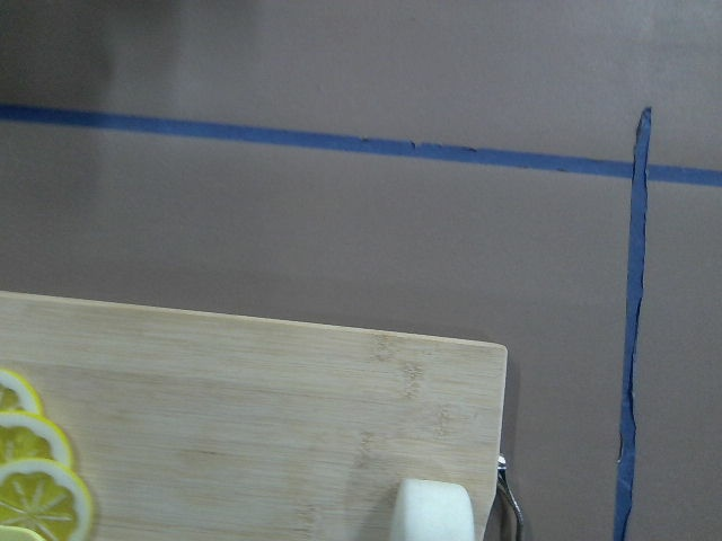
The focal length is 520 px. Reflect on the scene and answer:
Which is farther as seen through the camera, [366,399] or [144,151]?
[144,151]

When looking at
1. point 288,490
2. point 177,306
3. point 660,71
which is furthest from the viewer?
point 660,71

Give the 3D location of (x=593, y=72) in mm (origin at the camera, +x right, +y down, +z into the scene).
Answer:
(143, -123, 321)

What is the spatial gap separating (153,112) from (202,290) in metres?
0.111

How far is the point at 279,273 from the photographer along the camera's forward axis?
0.305 metres

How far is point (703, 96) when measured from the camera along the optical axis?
0.322 meters

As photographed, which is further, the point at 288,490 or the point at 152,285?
the point at 152,285

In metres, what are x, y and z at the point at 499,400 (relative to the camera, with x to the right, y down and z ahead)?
(0.075, 0.069, 0.286)

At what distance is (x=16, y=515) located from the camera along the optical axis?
0.267 meters

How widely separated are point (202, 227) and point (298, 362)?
0.320ft

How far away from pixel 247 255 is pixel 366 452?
5.09 inches

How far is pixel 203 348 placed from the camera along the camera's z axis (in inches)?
11.26

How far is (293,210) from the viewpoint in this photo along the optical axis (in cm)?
30.9

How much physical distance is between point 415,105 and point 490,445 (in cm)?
20.1

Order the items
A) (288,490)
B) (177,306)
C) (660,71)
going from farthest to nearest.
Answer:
(660,71) > (177,306) > (288,490)

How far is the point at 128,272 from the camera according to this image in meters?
0.302

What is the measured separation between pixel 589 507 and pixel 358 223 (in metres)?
0.209

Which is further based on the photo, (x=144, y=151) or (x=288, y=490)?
(x=144, y=151)

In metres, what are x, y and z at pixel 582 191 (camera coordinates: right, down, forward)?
(0.132, -0.050, 0.314)

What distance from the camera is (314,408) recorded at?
0.284 m

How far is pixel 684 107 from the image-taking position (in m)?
0.320

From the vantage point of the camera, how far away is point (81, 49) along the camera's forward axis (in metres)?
0.315

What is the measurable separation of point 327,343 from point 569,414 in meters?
0.145
